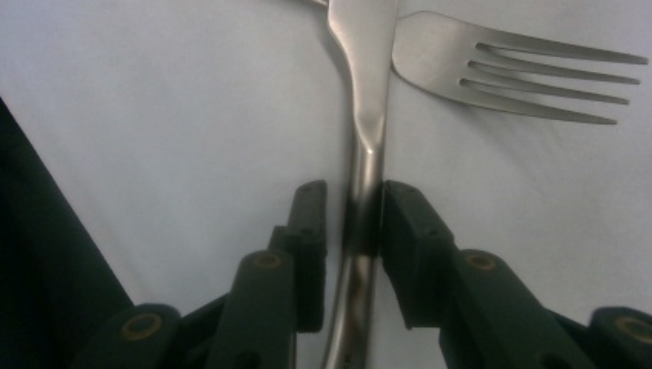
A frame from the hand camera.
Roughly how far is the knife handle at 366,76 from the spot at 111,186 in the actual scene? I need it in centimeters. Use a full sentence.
Measured point to point, the knife handle at 366,76 and the spot at 111,186 are 9.0 cm apart.

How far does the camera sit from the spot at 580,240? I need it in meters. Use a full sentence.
Relative to the camera, the spot at 580,240 sits at a depth of 0.111 m.

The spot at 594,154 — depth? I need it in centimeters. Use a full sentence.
From the viewpoint of this photo, the spot at 594,154 is 10.8 cm away.

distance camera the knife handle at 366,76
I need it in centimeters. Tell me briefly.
The knife handle at 366,76 sits 10.4 cm from the camera.

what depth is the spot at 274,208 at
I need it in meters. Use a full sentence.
From the lens, the spot at 274,208 is about 0.110 m away.

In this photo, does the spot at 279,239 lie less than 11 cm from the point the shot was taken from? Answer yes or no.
Yes.

